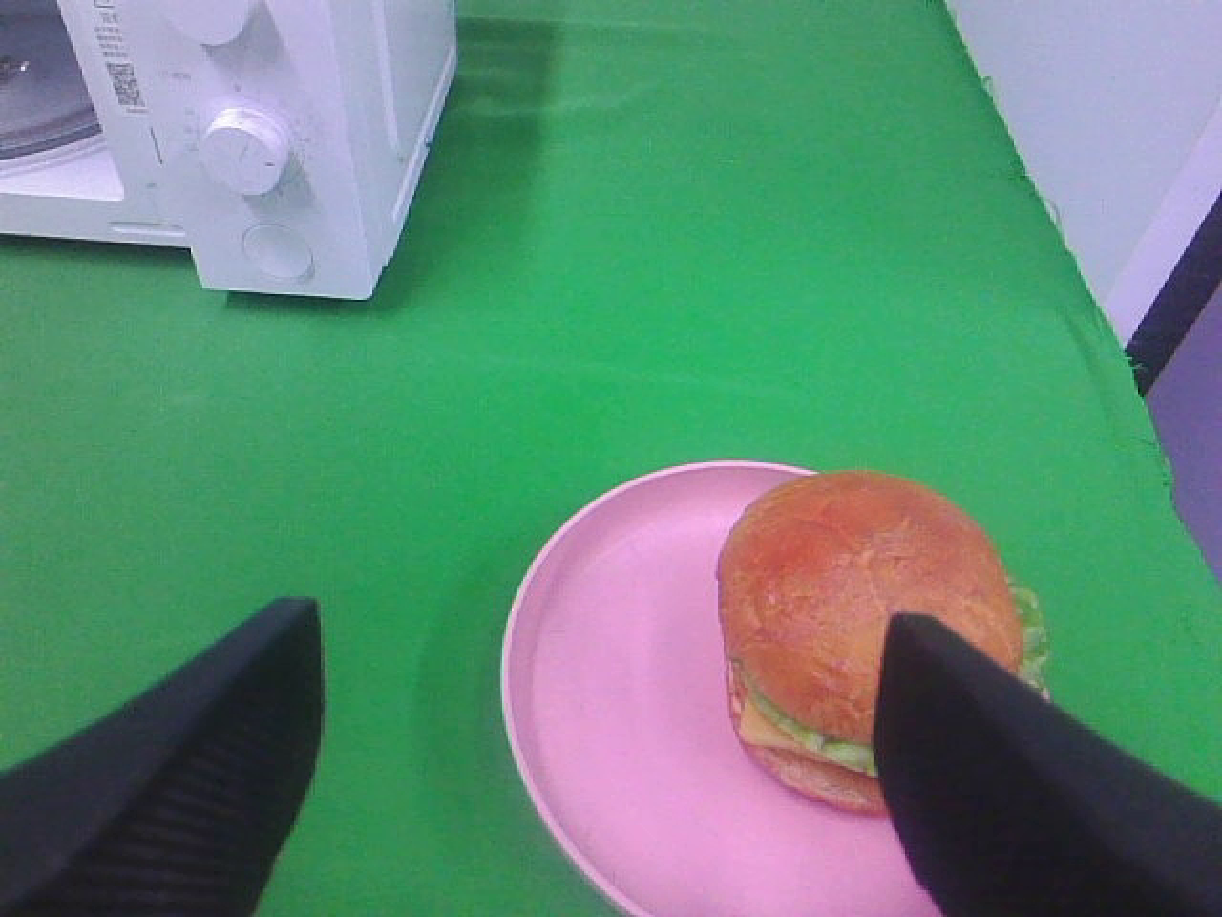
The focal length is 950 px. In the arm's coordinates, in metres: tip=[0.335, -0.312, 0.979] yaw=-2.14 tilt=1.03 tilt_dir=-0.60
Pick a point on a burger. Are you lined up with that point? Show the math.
Burger: at (860, 614)
Spot straight below the gripper: below the picture
Gap right in the picture ≈ 0.093 m
Gap up in the picture ≈ 0.092 m
Picture right, in the arm's axes = (cos(yaw), sin(yaw)) = (cos(-2.14), sin(-2.14)) = (-0.539, -0.842)
Picture up, in the arm's axes = (-sin(yaw), cos(yaw)) = (0.842, -0.539)
Move = gap right × picture right + gap up × picture up = 0.093 × (-0.539, -0.842) + 0.092 × (0.842, -0.539) = (0.027, -0.128) m
Target = tip + move = (0.335, -0.312) + (0.027, -0.128) = (0.362, -0.440) m
Length of the move = √(0.027² + (-0.128)²) = 0.131 m
Lined up (within 0.02 m)? 0.131 ≥ 0.02, so no
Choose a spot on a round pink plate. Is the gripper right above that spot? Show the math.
Round pink plate: at (613, 707)
Spot straight below the gripper: below the picture
Gap right in the picture ≈ 0.021 m
Gap up in the picture ≈ 0.094 m
Picture right, in the arm's axes = (cos(yaw), sin(yaw)) = (cos(-2.14), sin(-2.14)) = (-0.539, -0.842)
Picture up, in the arm's axes = (-sin(yaw), cos(yaw)) = (0.842, -0.539)
Move = gap right × picture right + gap up × picture up = 0.021 × (-0.539, -0.842) + 0.094 × (0.842, -0.539) = (0.068, -0.068) m
Target = tip + move = (0.335, -0.312) + (0.068, -0.068) = (0.403, -0.380) m
Length of the move = √(0.068² + (-0.068)²) = 0.096 m
Lined up (within 0.02 m)? 0.096 ≥ 0.02, so no
